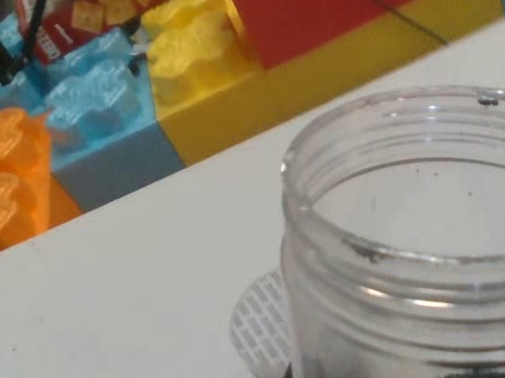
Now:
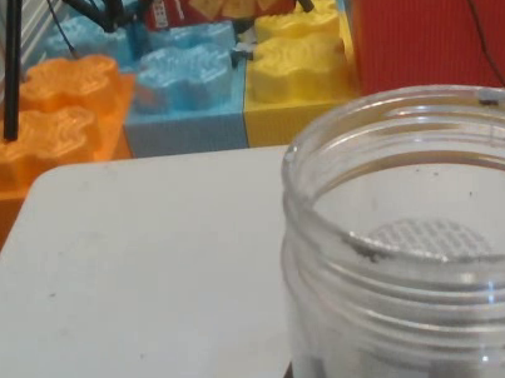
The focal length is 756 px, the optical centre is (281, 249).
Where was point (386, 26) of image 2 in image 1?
out of view
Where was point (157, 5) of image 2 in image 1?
[42, 39]
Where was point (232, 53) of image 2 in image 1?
[130, 61]
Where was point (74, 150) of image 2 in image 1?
[9, 221]
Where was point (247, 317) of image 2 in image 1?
[191, 362]
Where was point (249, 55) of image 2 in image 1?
[146, 57]
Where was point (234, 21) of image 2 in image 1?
[122, 26]
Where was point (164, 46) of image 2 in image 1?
[64, 78]
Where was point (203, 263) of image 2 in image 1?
[141, 318]
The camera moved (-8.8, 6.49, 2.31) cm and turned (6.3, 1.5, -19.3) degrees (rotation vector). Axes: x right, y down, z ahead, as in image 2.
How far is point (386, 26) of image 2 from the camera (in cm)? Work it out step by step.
Same point in image 1: out of view, so can't triangulate
Depth by eye ≈ 85.2 cm
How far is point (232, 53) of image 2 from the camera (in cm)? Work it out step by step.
Same point in image 1: (130, 61)
Lens distortion: small
With the camera's turn undone = (130, 61) rotated by (-6.3, -1.5, 19.3) degrees = (169, 104)
Disparity in x = 169 − 232 = -63 px
Pixels from centre = 169 − 281 = -112 px
Depth = (focal length × move right − pixels from centre × move ahead) ÷ disparity = (756 × (-8.8) − (-112) × 2.31) ÷ (-63) = (-6652.8 − (-258.72)) ÷ (-63) = -6394.08 ÷ (-63) = 101.5 cm
